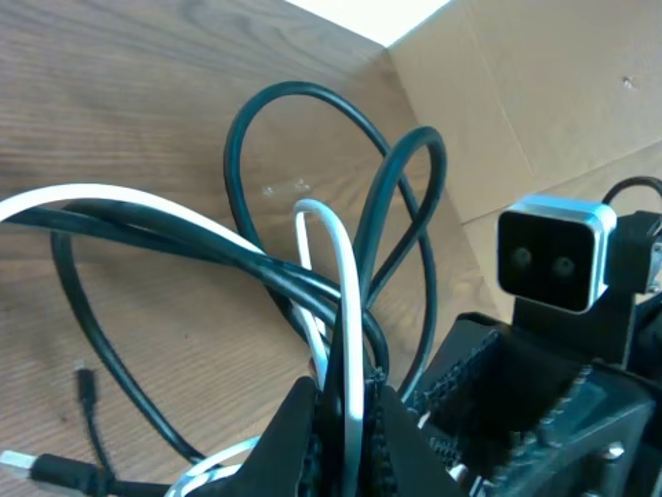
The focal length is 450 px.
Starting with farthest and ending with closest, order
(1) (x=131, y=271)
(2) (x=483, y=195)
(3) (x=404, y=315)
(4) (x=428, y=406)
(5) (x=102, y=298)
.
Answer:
(2) (x=483, y=195)
(3) (x=404, y=315)
(1) (x=131, y=271)
(5) (x=102, y=298)
(4) (x=428, y=406)

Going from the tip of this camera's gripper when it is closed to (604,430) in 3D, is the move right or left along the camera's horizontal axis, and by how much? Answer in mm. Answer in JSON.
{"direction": "right", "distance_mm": 89}

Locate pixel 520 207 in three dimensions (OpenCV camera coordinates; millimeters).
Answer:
(79, -17, 183)

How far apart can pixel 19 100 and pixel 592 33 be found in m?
0.838

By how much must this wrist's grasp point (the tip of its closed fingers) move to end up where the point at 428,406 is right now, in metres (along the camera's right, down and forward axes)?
(0.033, 0.025, 0.071)

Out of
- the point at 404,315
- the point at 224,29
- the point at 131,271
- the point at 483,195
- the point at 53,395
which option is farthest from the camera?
the point at 483,195

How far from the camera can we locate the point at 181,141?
433mm

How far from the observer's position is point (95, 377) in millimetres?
300

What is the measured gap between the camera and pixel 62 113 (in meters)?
0.352

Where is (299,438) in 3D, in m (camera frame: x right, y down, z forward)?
(-0.005, 0.029, 0.069)

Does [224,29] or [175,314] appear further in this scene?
[224,29]

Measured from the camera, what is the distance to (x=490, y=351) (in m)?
0.193

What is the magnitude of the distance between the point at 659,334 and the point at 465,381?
10.9 centimetres

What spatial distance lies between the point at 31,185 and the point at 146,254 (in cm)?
9.0

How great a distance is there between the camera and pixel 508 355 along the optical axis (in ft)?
0.630

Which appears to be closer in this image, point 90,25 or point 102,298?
point 102,298

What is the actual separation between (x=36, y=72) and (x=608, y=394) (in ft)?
1.377

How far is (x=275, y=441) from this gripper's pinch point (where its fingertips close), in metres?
0.030

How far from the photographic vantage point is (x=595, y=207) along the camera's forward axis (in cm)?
17.0

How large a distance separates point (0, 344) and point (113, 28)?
0.986 feet

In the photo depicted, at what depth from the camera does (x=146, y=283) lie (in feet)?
1.157

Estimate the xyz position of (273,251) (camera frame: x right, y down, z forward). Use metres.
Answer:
(-0.059, 0.004, 0.474)

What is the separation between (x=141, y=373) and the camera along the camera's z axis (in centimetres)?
32.3

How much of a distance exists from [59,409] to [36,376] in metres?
0.025

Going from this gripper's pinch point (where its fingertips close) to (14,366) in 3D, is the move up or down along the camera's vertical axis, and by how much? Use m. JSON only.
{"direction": "down", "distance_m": 0.036}

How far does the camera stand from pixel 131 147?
38.8cm

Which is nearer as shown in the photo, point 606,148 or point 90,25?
point 90,25
